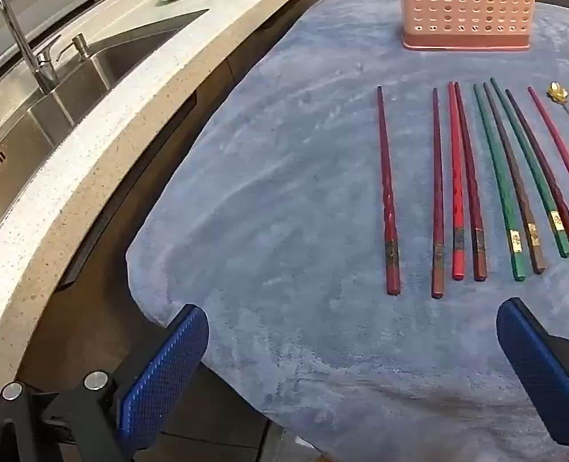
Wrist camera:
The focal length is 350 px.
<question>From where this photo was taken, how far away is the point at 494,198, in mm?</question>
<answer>240mm</answer>
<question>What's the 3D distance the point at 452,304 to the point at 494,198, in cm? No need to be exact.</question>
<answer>10cm</answer>
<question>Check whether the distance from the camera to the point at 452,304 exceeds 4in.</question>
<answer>yes</answer>
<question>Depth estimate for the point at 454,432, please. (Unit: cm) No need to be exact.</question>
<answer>19cm</answer>
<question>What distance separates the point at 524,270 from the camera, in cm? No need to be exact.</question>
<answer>20cm</answer>
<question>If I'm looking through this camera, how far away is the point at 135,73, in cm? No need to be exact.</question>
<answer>43cm</answer>
